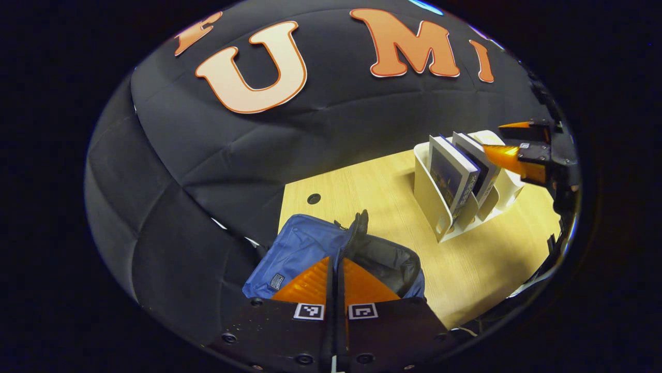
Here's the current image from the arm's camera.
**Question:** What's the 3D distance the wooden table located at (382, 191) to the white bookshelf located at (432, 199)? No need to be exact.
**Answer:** Approx. 0.21 meters.

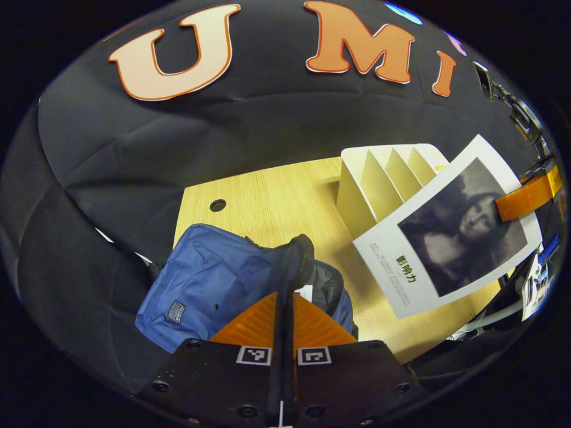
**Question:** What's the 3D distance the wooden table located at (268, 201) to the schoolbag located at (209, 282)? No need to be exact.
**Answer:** Approx. 0.35 meters.

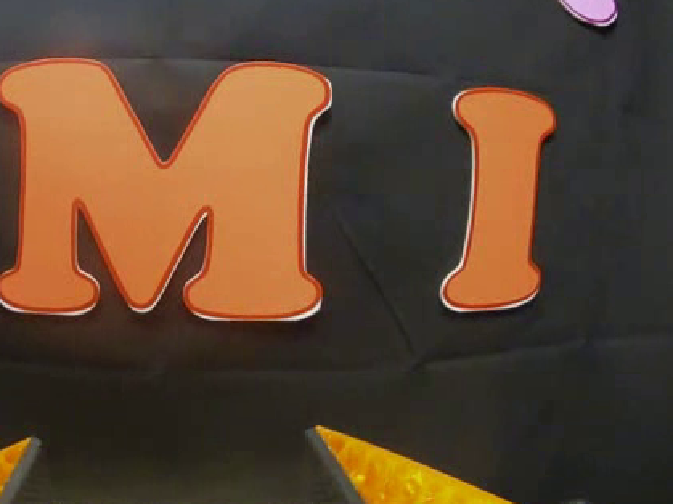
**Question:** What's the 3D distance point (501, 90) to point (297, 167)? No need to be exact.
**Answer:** Approx. 0.27 meters.

